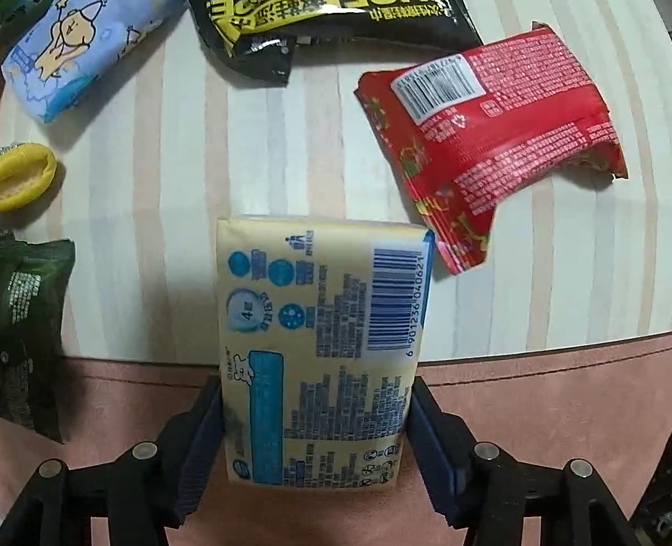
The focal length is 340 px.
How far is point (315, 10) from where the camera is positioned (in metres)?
0.09

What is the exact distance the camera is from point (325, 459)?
0.313 ft

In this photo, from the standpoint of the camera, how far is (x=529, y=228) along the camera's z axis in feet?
0.40

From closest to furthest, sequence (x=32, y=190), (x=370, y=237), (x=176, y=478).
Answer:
(x=176, y=478)
(x=370, y=237)
(x=32, y=190)

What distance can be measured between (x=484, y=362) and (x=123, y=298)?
15.5 centimetres

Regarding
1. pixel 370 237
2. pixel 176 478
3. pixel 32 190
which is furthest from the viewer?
pixel 32 190

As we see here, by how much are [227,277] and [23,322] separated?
11.5 cm

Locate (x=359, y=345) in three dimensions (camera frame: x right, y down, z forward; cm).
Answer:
(0.6, 1.9, 9.0)

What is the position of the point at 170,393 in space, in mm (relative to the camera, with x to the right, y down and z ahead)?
(-73, 53, 133)

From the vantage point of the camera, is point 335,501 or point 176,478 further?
point 335,501

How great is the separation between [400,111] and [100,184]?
0.13 m

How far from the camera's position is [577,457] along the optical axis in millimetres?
138

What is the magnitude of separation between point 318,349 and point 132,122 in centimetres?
12.1

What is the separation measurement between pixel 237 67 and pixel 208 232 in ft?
0.21

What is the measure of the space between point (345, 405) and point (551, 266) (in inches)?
4.04

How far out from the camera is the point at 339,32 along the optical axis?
99 mm

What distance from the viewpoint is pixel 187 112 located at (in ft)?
0.39

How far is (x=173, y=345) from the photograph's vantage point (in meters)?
0.13

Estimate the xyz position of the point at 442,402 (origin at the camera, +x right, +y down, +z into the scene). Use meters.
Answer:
(0.045, 0.053, 0.132)

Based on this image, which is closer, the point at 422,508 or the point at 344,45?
the point at 344,45

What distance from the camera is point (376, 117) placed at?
11.4cm

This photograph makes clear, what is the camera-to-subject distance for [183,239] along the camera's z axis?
124 mm

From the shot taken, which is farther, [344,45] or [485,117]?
[344,45]
